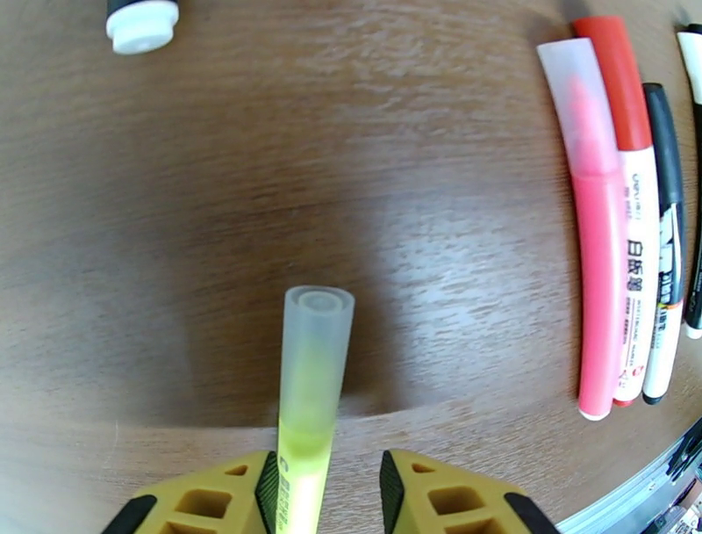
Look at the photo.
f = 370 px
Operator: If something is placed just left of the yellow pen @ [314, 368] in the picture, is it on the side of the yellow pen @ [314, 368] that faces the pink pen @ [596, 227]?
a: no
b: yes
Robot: a
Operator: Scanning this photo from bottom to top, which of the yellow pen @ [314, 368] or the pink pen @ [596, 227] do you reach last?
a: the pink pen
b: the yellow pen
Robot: a
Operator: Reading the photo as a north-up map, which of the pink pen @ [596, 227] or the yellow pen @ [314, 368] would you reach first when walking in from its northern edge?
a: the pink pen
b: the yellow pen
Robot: a
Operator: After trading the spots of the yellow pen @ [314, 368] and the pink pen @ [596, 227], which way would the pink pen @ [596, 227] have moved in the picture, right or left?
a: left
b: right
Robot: a
